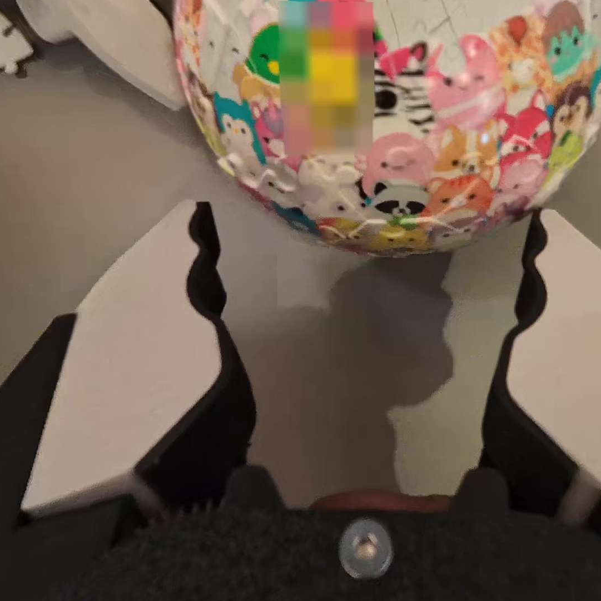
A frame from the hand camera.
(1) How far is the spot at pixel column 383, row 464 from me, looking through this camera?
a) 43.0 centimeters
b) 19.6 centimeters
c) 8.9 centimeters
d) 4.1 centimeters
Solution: b
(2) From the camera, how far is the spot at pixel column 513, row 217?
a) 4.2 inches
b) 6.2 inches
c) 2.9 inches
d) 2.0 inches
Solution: a
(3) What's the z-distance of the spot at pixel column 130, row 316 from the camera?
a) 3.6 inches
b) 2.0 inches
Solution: a
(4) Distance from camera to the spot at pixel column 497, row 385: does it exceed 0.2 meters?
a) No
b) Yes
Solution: a
